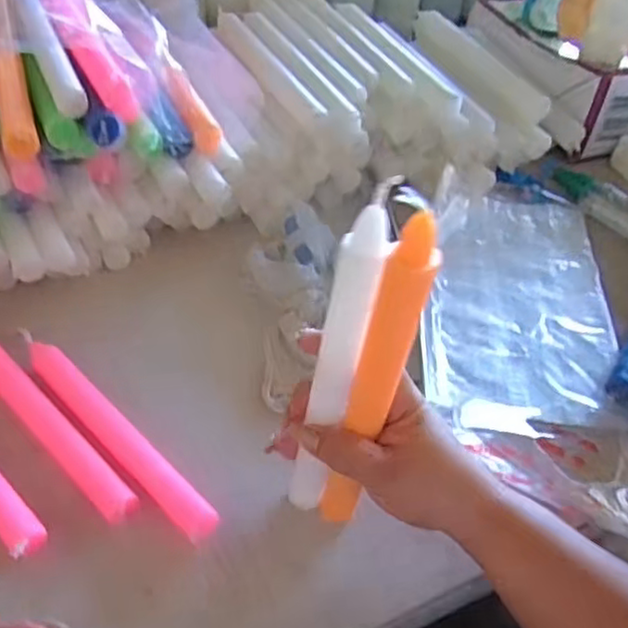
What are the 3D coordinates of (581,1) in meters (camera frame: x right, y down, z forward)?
(0.266, -0.303, 0.744)

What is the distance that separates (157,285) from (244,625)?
0.966 feet

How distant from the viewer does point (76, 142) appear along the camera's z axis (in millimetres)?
500

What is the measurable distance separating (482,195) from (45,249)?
0.39 metres

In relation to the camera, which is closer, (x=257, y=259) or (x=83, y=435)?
(x=83, y=435)

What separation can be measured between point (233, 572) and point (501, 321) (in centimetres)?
30.1

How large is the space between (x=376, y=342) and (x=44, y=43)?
0.38 metres

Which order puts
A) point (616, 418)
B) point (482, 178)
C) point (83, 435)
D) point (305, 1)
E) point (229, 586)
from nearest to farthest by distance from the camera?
point (229, 586)
point (83, 435)
point (616, 418)
point (482, 178)
point (305, 1)

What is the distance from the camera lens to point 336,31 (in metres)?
0.67

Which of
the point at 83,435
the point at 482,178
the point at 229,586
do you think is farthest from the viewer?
the point at 482,178

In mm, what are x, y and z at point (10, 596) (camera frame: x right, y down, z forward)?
(-181, 167, 346)

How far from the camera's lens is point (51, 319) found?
0.51 meters

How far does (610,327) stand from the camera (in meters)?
0.54

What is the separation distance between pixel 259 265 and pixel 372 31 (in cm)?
27.8

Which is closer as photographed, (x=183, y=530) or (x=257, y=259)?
(x=183, y=530)

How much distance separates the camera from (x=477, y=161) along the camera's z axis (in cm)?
64.2

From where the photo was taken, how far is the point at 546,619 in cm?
33.3

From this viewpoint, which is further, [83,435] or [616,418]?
[616,418]

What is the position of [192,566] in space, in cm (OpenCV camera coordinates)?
(-7.5, 15.4, 36.6)

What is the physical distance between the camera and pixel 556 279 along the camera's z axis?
1.908 ft

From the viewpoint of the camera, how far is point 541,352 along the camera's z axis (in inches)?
20.33

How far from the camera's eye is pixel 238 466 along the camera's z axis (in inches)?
16.63

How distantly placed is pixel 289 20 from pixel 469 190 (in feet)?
0.79
